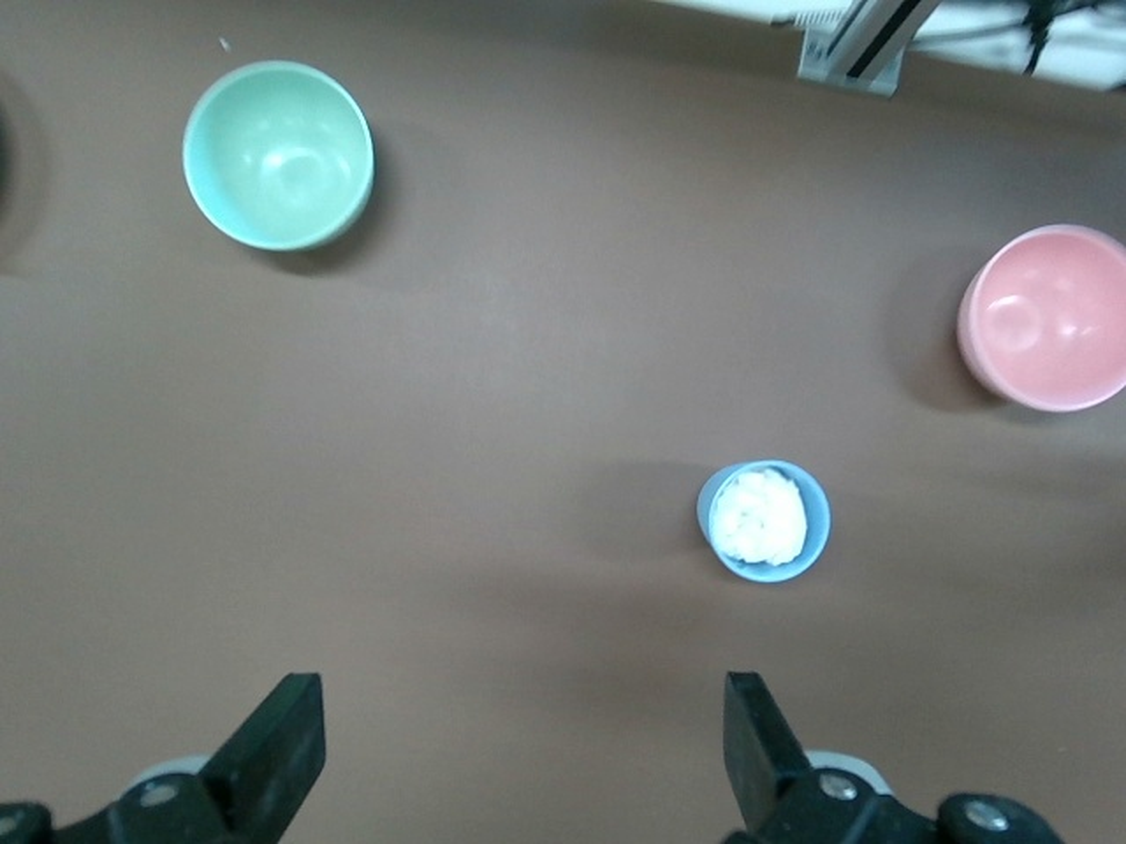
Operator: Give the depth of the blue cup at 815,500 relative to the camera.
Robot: 495 mm
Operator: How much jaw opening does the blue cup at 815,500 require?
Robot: 92 mm
